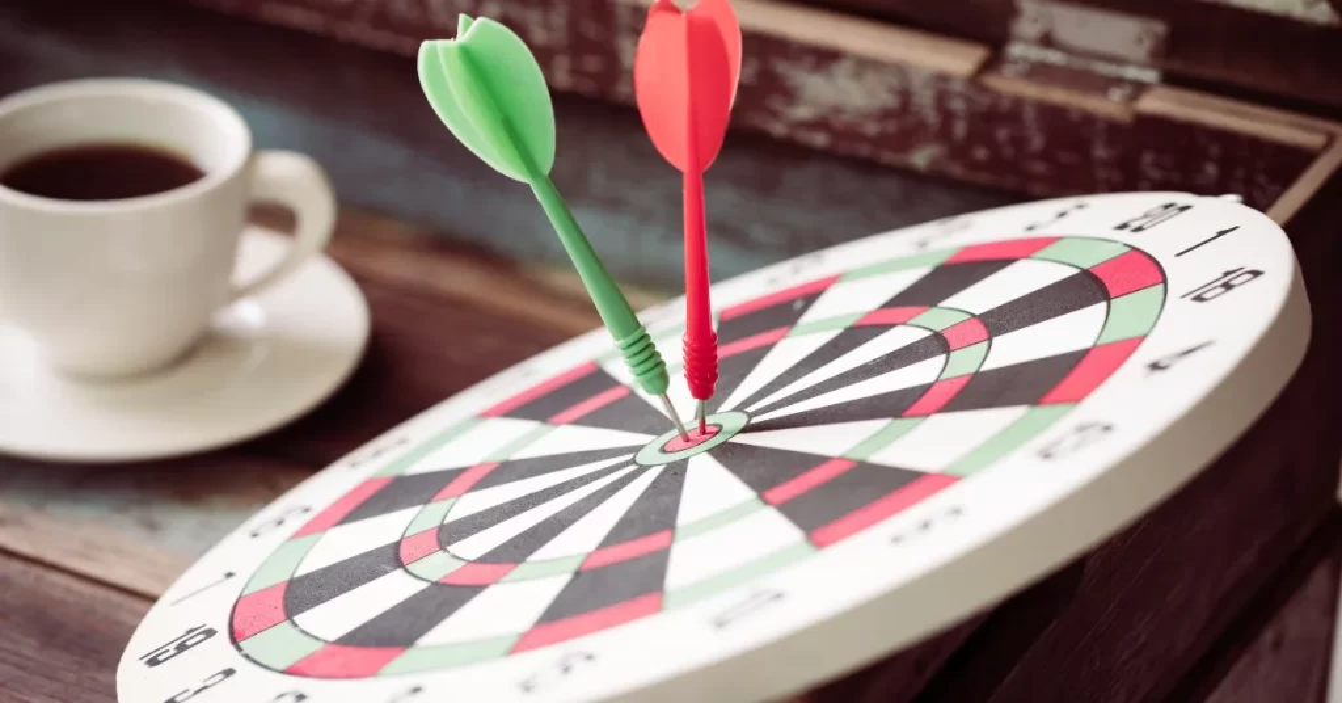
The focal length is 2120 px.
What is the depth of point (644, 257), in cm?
76.7
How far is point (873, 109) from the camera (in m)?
0.680
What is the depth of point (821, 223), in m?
0.728
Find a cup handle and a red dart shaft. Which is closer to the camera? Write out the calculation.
Cup handle: at (298, 198), depth ~ 70.4 cm
Red dart shaft: at (697, 294), depth ~ 48.0 cm
Depths: 48.0 < 70.4
Closer to the camera: red dart shaft
